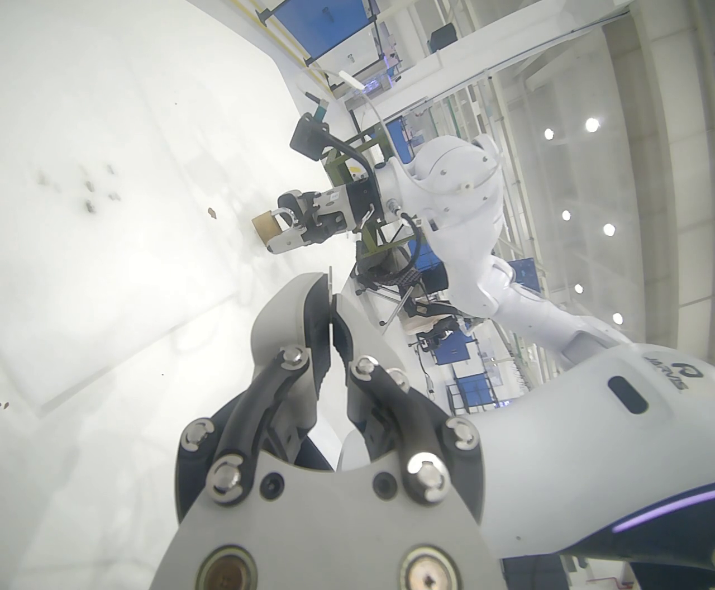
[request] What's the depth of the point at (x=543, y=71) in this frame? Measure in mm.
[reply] 3665 mm
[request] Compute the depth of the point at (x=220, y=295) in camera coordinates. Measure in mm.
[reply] 293 mm
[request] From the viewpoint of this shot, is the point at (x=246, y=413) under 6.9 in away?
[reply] Yes
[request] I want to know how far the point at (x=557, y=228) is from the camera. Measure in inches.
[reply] 178.8 in
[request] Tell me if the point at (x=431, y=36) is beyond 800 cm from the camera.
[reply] No
